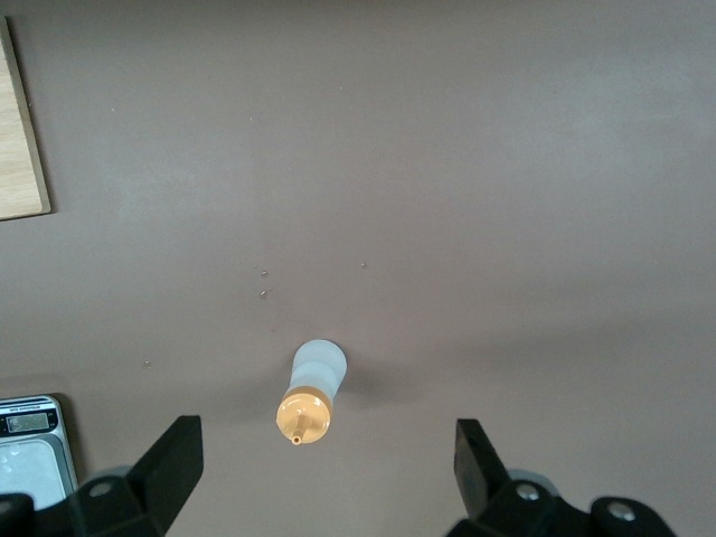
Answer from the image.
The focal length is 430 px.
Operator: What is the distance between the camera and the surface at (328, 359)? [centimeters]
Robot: Approximately 52.0 centimeters.
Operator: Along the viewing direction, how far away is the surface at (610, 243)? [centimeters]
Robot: 55.2 centimeters.
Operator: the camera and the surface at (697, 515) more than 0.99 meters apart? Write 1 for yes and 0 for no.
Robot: 0
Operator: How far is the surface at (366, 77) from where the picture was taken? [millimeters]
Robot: I'd estimate 533 millimeters.
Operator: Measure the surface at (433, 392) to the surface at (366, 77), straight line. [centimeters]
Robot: I'd say 41.6 centimeters.
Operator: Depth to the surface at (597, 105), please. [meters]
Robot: It's roughly 0.531 meters from the lens.
